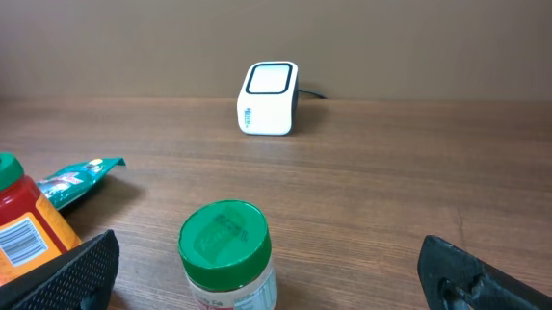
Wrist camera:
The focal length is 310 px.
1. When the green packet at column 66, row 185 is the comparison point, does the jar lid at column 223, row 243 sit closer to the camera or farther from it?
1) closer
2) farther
1)
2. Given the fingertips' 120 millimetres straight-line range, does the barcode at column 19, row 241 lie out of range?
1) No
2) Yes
2)
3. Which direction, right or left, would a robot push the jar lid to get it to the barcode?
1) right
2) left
2)
